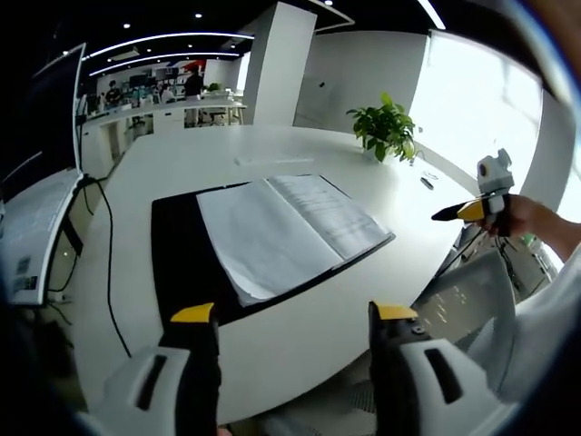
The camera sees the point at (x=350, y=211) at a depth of 45.4 centimeters.
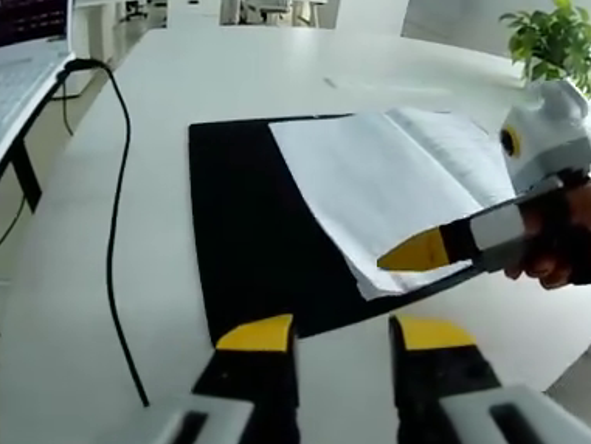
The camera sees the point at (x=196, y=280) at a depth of 25.1 centimeters.
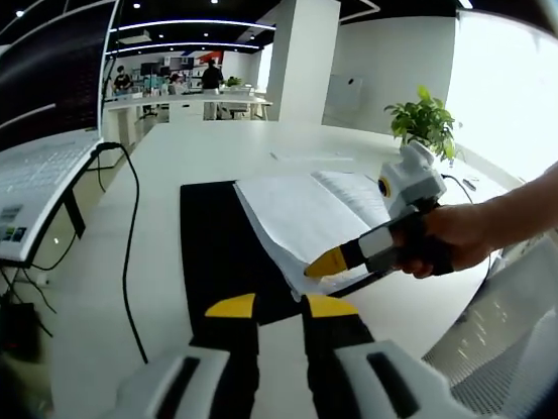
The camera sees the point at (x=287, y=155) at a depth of 64.1 centimeters.
